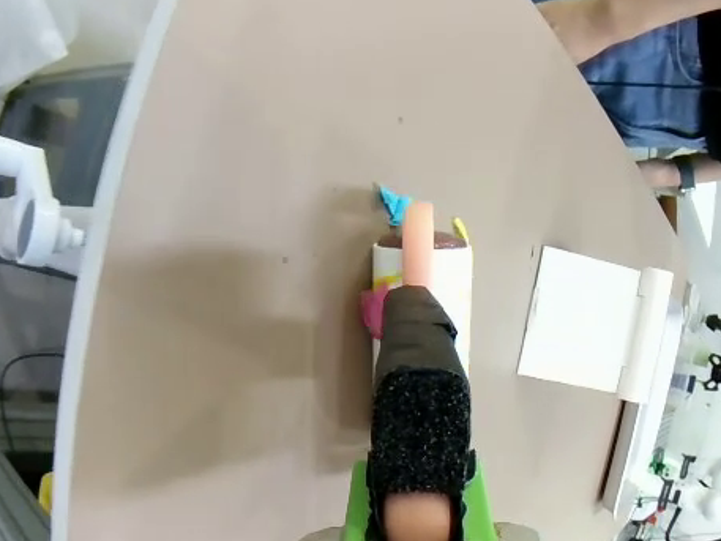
(1) Which one is deeper in the image, the point at (666,502) or the point at (87,185)?
(A) the point at (666,502) (B) the point at (87,185)
Solution: A
(2) Could you work out the distance between the point at (276,243) and the point at (202,119)?
(A) 11.9 centimetres (B) 5.8 centimetres (C) 24.2 centimetres
Solution: B
(3) How far is it from the point at (48,35) over to the point at (87,185)?
(A) 35.0 centimetres (B) 57.7 centimetres (C) 95.2 centimetres (D) 21.2 centimetres
Solution: D
(4) Distance from the point at (587,54) to the point at (688,40)?
(A) 12.8 centimetres (B) 49.2 centimetres (C) 31.5 centimetres (D) 20.1 centimetres
Solution: A
(5) Depth check: is the point at (688,40) in front of the point at (276,243) from the camera's point of view?
(A) No (B) Yes
Solution: A
(6) Range to the point at (48,35)?
(A) 36.8 centimetres (B) 62.2 centimetres
Solution: B
(7) Is it the point at (587,54) or the point at (202,119) that's farther from the camera?
(A) the point at (587,54) (B) the point at (202,119)
Solution: A
